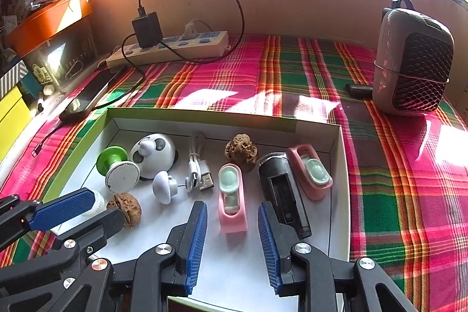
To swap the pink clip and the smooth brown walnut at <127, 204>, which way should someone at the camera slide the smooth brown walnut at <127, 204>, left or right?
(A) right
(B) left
A
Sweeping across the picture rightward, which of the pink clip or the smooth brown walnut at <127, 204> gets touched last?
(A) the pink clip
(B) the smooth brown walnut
A
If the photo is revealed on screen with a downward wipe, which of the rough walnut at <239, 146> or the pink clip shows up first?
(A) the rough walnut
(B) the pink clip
A
